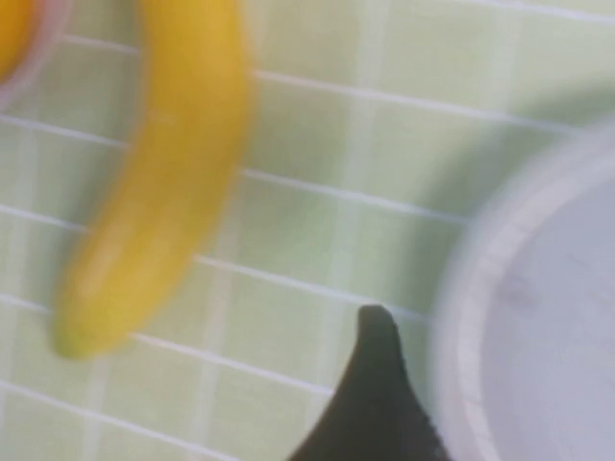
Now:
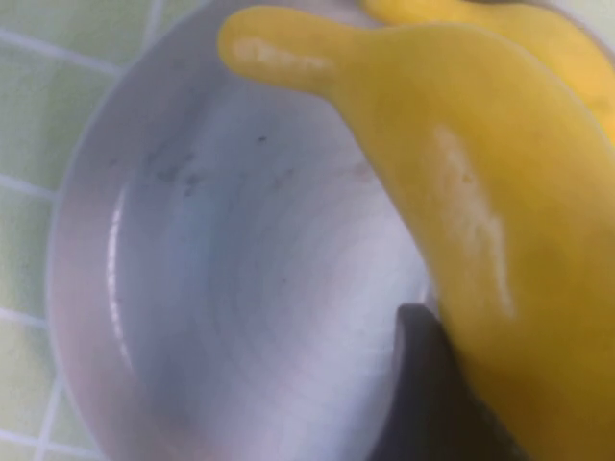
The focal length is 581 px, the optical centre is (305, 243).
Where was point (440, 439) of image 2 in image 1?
on the gripper
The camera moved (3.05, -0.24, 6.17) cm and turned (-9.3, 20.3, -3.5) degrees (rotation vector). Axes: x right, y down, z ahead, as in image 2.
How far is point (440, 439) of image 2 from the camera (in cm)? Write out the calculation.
In image 1: it moves with the camera, so can't triangulate
Depth ≈ 7.4 cm
